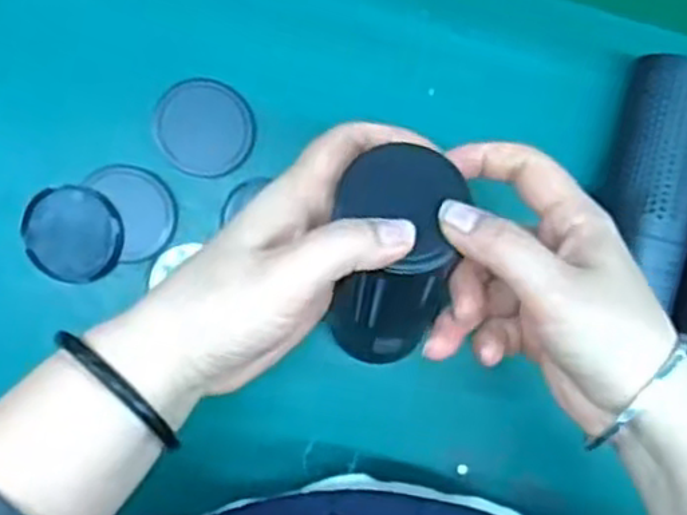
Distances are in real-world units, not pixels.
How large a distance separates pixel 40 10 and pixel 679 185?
1.264ft

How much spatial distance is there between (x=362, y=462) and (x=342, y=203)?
0.696 feet

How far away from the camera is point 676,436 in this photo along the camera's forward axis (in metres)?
0.313

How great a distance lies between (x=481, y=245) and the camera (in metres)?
0.336

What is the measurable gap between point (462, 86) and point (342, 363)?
0.185 m

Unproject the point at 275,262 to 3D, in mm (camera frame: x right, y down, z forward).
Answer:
(-22, 3, 333)

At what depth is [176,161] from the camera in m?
0.514

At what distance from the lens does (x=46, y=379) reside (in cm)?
34.3

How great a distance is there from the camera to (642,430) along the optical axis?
32.7 cm

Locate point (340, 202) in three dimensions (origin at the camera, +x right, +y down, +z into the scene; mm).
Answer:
(2, -20, 353)

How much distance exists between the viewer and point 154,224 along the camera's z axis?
19.91 inches

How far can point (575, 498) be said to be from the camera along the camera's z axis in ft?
1.624

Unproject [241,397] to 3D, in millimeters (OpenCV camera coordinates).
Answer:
(-53, 81, 512)

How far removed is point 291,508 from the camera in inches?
15.24

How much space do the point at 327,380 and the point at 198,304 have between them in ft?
0.645

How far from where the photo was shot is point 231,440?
50.4 centimetres
